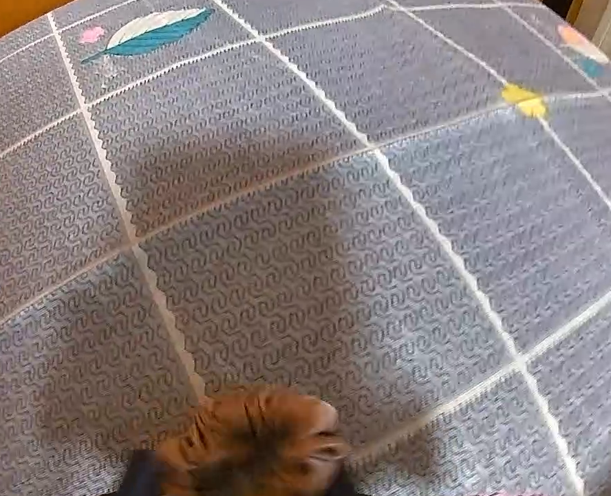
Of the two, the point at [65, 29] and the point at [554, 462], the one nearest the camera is the point at [554, 462].
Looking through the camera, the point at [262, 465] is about 11.0 centimetres away.
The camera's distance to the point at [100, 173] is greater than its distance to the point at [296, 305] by 3.1 centimetres.
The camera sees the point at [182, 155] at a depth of 17.8 centimetres.
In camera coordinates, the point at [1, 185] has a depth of 17.3 centimetres.
